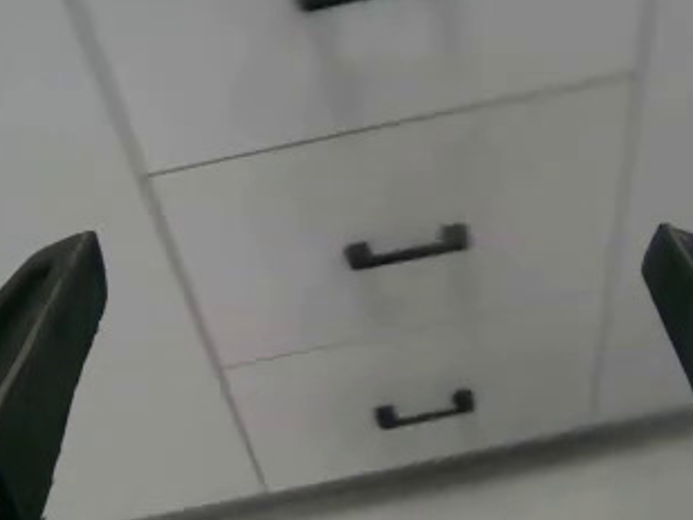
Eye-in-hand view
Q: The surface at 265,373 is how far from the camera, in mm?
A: 687 mm
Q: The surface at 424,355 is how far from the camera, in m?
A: 0.726 m
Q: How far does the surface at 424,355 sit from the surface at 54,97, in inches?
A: 16.4 in
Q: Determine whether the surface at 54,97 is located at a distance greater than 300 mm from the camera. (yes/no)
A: yes
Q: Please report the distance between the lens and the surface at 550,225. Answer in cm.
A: 65.1 cm
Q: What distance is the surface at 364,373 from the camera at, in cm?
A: 72.2 cm
